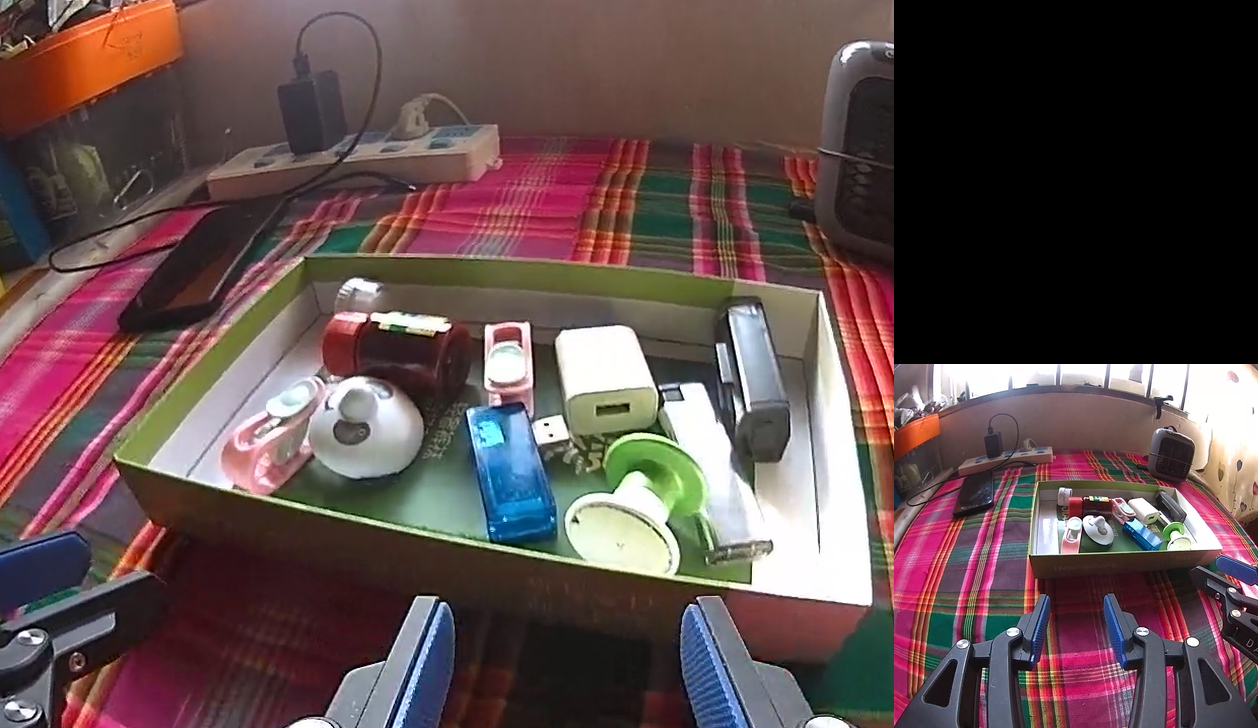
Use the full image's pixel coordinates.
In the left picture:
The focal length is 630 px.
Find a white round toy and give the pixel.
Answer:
[364, 431]

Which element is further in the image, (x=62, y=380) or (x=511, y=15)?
(x=511, y=15)

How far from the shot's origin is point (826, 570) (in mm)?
155

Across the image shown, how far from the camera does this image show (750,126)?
1.503 feet

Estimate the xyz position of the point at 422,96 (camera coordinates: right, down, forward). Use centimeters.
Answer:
(-2.8, -22.9, 50.2)

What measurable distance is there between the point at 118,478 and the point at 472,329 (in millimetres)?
177

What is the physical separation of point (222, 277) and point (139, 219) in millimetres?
276

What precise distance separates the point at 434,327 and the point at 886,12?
17.69 inches

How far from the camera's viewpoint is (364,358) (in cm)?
24.4

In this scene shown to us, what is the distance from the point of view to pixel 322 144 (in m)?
0.501

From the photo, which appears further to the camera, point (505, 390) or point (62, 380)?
point (62, 380)

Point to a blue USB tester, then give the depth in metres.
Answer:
[508,471], 0.194 metres

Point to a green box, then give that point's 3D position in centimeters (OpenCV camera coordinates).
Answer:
(466, 573), at (0.4, 5.5, 15.8)

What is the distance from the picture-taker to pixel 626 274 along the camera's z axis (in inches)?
9.80

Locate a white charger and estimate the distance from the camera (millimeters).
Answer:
(605,376), 216 millimeters

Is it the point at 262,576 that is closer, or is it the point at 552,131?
the point at 262,576

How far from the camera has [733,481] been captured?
7.17 inches

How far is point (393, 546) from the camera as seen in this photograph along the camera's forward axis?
162 mm

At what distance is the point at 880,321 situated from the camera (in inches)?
10.11

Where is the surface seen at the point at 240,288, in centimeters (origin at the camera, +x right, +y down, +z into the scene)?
(-13.0, -4.9, 37.5)

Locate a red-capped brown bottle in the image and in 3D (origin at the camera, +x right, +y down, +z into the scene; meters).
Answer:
(395, 355), at (-0.020, -0.004, 0.239)

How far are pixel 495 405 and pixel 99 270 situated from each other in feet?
1.366
